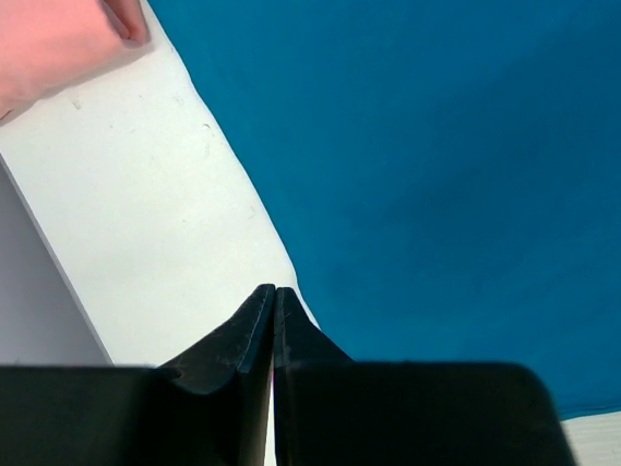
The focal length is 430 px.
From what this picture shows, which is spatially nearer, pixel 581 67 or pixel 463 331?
pixel 581 67

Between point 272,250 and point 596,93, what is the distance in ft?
0.679

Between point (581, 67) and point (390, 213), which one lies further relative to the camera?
point (390, 213)

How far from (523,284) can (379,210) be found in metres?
0.096

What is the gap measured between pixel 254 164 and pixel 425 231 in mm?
119

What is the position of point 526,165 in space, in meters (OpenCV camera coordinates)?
(0.119, -0.037, 0.240)

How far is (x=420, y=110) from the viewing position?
247 mm

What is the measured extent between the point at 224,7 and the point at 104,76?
10.7cm

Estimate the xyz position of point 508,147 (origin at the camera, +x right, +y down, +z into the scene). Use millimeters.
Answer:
(109, -47, 240)

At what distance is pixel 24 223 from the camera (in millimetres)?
398

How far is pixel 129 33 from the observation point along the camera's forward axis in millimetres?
273

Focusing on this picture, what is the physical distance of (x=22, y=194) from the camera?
37.6 centimetres

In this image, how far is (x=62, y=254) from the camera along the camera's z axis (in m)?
0.365

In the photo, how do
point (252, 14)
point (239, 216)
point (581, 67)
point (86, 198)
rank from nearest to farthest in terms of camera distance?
point (581, 67)
point (252, 14)
point (239, 216)
point (86, 198)

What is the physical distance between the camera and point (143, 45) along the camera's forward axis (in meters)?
0.286

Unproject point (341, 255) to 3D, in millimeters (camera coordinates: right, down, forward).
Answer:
(20, 16, 288)

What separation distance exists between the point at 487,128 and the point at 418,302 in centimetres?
11.4

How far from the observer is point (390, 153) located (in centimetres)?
25.9

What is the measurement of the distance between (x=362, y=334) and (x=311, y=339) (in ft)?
0.706

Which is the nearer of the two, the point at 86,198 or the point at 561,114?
the point at 561,114

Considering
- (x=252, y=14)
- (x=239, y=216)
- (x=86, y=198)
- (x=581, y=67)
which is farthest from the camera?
(x=86, y=198)

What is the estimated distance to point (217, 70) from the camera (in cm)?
27.6

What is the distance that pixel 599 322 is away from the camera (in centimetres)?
25.2
